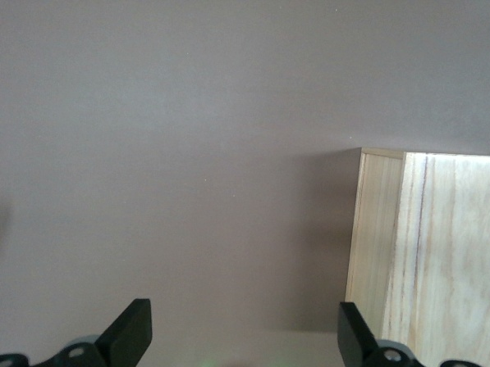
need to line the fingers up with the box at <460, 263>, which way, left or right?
Should be right.
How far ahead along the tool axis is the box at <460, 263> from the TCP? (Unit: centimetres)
That'd be 28.0 centimetres.
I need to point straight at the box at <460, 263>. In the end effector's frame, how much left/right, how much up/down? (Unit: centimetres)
The gripper should go 28.7 centimetres to the right and 5.2 centimetres down.
